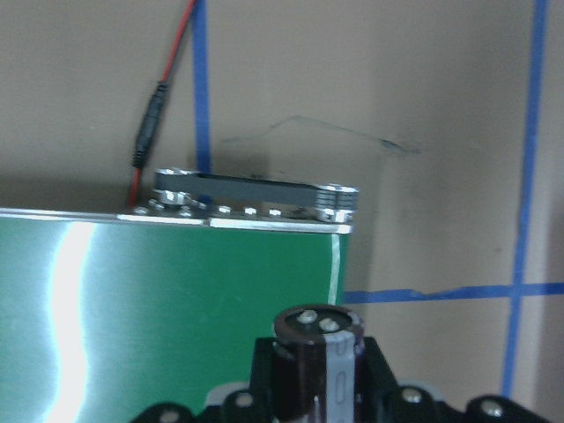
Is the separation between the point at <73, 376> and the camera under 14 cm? Nope
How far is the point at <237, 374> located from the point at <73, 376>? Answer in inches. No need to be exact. 4 in
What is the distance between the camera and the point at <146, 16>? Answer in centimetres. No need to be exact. 26 cm
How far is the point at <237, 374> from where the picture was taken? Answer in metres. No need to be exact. 0.23 m
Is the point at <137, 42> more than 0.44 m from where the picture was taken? Nope
